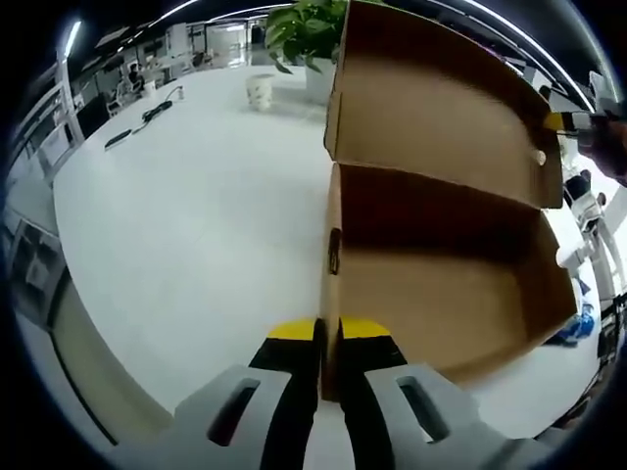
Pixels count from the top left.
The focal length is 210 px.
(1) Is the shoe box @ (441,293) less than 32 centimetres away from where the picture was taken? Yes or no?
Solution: Yes
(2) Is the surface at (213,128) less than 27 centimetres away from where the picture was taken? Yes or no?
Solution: No
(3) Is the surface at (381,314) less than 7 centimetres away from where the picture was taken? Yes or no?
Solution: No
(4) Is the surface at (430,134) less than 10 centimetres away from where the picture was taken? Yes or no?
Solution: No
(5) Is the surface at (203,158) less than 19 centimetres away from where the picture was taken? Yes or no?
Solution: No
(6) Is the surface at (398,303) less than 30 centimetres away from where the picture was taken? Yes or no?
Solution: Yes
